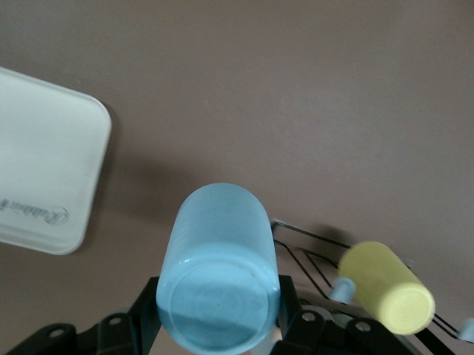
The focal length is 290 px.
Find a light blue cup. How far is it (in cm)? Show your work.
Location: (218, 290)
Edges: (162, 269), (276, 269)
Apparent size = 276 - 162 = 114 px
True size: about 5.2 cm
Distance from the camera = focal length * true size / apparent size = 290 * 5.2 / 114 = 13.2 cm
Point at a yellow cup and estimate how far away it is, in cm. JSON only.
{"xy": [392, 295], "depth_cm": 27.0}
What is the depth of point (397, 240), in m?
0.442
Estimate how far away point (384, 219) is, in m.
0.434
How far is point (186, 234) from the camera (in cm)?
14.3
